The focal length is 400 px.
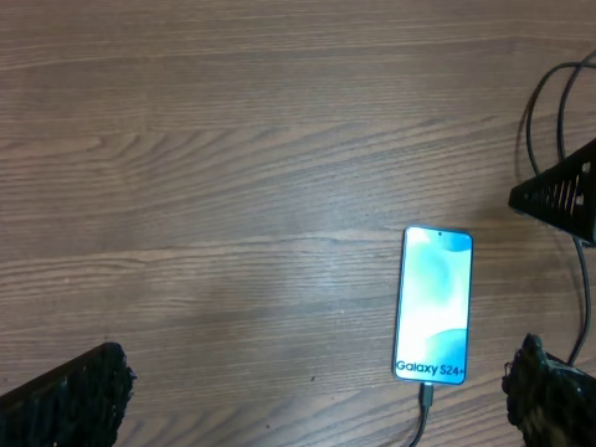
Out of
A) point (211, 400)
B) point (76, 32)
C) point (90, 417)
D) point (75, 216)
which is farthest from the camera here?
point (76, 32)

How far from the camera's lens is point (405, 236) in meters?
0.42

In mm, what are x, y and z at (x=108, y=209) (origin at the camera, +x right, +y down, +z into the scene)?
(-191, -14, 423)

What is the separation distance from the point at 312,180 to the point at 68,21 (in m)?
0.32

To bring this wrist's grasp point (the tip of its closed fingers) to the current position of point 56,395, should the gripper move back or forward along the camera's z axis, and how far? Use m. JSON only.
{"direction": "back", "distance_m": 0.020}

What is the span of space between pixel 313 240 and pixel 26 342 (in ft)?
0.95

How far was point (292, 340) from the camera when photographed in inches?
16.02

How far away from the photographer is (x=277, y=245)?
42.3 cm

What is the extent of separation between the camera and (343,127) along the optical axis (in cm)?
44.8

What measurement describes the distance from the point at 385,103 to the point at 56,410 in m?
0.44

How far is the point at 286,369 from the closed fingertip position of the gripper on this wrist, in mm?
327

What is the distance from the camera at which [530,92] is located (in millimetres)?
466

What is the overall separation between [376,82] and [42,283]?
0.41 meters

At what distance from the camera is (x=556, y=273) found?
42.9 centimetres

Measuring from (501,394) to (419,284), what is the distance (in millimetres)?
143

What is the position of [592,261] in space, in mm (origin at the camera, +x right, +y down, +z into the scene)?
(336, 43, 433)

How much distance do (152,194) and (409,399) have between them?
1.104 feet

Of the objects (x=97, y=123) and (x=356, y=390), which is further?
(x=97, y=123)

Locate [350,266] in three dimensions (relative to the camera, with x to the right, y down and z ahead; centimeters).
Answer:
(5.6, 4.5, 42.2)

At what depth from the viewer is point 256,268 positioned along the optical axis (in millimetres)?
418

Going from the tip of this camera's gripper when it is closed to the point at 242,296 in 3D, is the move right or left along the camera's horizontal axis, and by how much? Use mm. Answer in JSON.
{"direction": "left", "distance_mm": 61}

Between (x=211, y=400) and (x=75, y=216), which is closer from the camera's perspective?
(x=211, y=400)

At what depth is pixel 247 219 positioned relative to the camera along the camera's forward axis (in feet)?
1.40

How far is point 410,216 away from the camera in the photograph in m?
0.43

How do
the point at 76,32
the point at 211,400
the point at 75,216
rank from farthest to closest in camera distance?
the point at 76,32, the point at 75,216, the point at 211,400

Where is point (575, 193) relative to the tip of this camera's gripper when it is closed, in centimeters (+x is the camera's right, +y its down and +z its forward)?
(17.1, -5.3, 14.9)
